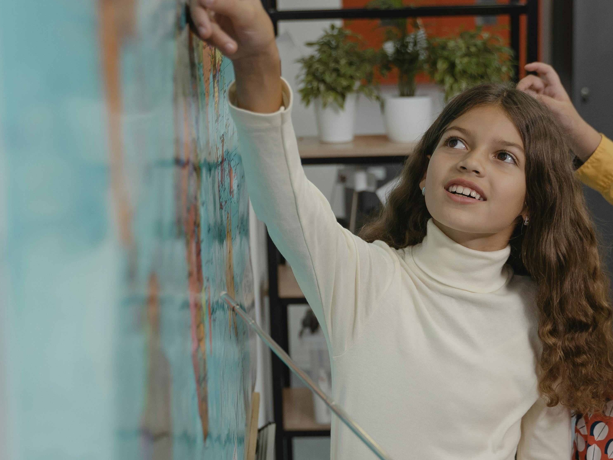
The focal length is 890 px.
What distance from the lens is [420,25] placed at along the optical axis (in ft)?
7.29

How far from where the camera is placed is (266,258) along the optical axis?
7.85ft

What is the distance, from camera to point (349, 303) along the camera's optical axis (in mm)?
1207

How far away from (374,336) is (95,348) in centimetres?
87

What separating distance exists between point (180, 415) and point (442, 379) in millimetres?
674

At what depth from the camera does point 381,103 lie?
227 centimetres

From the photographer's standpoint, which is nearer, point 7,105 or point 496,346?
point 7,105

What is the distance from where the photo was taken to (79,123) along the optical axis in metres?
0.35

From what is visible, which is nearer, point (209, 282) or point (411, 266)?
point (209, 282)

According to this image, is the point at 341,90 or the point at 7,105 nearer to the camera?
the point at 7,105

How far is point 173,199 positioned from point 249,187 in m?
0.42

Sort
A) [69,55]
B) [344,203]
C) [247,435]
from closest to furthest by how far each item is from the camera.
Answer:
1. [69,55]
2. [247,435]
3. [344,203]

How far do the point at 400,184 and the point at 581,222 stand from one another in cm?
30

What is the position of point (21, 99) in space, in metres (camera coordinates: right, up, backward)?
(-0.09, 0.04, -0.28)

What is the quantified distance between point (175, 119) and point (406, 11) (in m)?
1.55

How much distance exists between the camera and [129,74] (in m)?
0.45

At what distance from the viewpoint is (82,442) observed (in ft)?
1.13

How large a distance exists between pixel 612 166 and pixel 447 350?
524 millimetres

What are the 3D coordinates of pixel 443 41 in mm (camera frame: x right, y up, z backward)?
(321, 440, -2071)

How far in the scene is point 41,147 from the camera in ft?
0.99

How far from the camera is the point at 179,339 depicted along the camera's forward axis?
59 centimetres

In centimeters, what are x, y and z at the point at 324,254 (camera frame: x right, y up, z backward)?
(2, -3, -113)

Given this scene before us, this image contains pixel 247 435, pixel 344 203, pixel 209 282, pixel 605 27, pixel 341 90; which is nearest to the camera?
pixel 209 282
